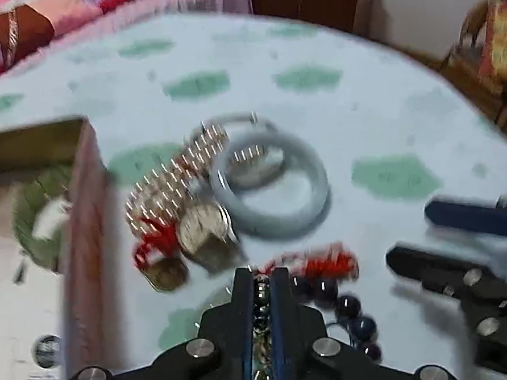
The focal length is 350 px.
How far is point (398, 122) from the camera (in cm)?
28.2
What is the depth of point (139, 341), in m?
0.154
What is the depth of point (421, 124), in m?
0.279
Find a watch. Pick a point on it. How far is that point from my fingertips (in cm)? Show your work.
Where the fingertips would meet: at (256, 279), depth: about 13.1 cm
Watch: at (207, 241), depth: about 18.0 cm
Ahead = object depth - fingertip depth = 18.0 - 13.1 = 4.9 cm
Right of the fingertips: about -2.6 cm
Down from the fingertips: about -0.7 cm
Total distance = sqrt(ahead^2 + right^2 + down^2) = sqrt(4.9^2 + (-2.6)^2 + (-0.7)^2) = 5.6 cm
